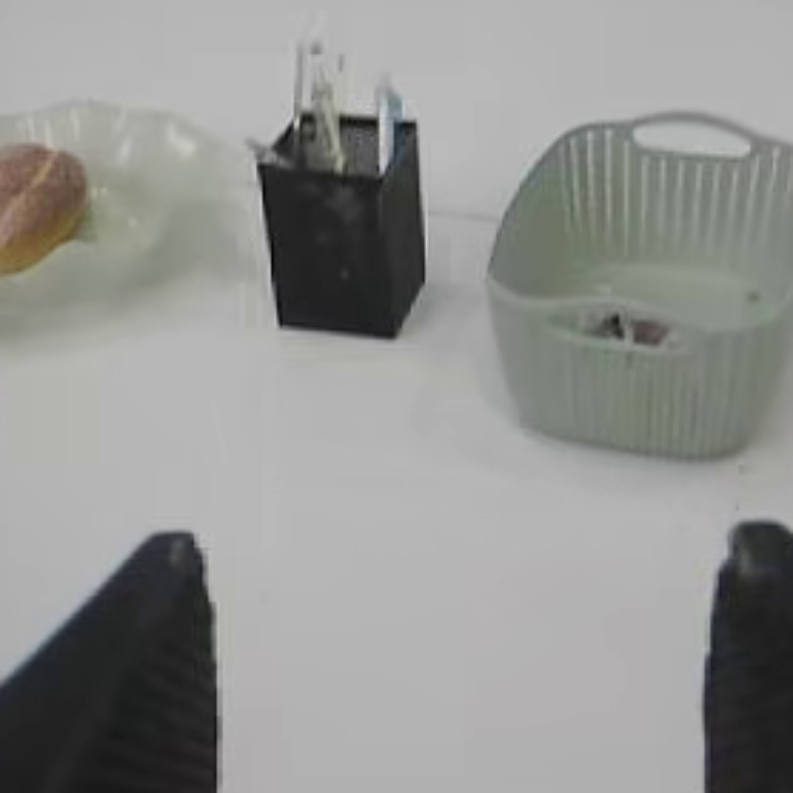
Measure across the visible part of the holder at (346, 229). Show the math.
True size ≈ 9.1 cm
Edges: (270, 235), (424, 224)
Size in the image = √((424 - 270)² + (235 - 224)²) = 154 px
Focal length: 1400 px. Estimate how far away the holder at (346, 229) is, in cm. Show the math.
Distance from the camera = focal length · true size / size in the image = 1400 · 9.1 / 154 = 82.7 cm
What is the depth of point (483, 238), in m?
0.890
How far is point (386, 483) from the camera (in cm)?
68.9
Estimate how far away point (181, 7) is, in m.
1.248
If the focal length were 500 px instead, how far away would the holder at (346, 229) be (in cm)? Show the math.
Distance from the camera = focal length · true size / size in the image = 500 · 9.1 / 154 = 29.5 cm
